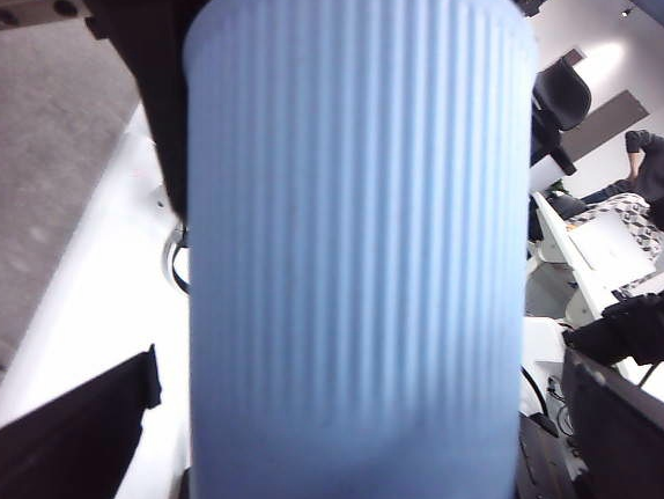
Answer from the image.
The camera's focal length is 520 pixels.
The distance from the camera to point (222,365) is 9 cm.
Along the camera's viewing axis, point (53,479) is 8 cm out.
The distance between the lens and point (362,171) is 8 cm.
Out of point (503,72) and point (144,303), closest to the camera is point (503,72).
